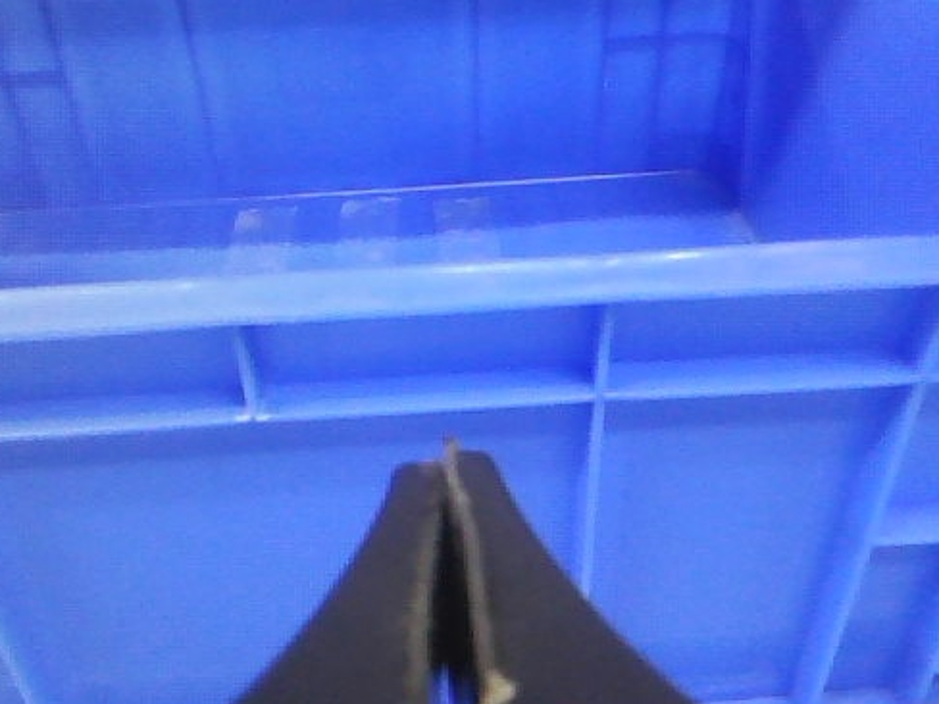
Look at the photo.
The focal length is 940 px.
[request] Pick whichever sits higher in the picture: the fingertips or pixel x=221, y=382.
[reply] pixel x=221, y=382
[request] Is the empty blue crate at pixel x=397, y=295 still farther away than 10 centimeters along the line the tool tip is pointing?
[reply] no
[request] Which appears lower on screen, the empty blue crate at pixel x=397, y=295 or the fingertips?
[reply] the fingertips
